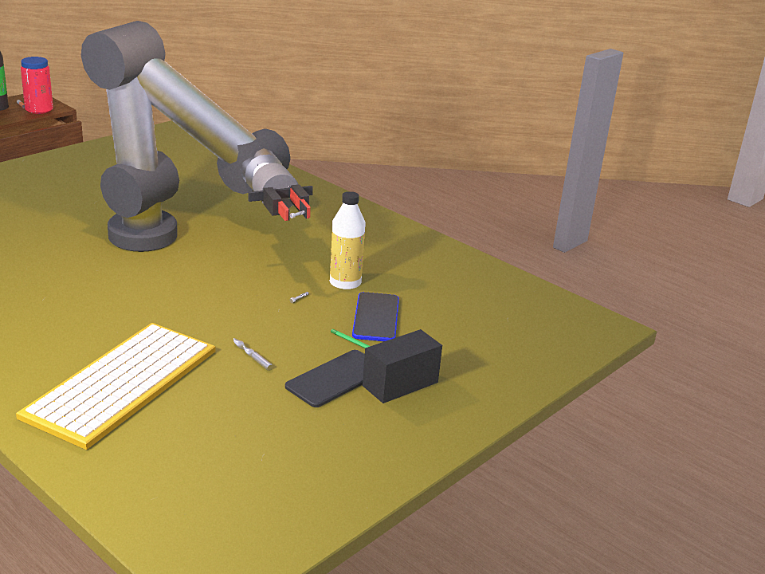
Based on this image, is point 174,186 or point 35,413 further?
point 174,186

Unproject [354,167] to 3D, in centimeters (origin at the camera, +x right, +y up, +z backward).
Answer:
(-13.2, 56.1, -462.3)

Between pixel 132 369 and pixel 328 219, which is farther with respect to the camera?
pixel 328 219

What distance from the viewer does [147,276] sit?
1.815 m

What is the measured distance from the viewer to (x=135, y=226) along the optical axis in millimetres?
1896

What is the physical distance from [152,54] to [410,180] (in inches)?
110.43

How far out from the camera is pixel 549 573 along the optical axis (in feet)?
7.971

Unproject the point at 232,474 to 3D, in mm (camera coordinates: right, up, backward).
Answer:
(-206, -257, -1352)

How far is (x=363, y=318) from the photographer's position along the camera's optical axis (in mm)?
1723

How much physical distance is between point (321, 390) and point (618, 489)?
146.8 cm

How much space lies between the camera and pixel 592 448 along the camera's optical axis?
288.0cm

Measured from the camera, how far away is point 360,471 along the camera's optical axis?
1377 mm

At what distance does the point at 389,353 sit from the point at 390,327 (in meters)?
0.191

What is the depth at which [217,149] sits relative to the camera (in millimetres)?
1894

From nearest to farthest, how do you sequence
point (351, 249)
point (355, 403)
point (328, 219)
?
point (355, 403)
point (351, 249)
point (328, 219)

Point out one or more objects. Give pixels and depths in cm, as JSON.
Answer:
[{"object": "bottle", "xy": [347, 244], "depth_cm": 178.2}, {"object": "phone", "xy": [329, 379], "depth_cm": 155.3}]

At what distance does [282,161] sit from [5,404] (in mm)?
750

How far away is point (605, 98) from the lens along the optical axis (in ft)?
12.279
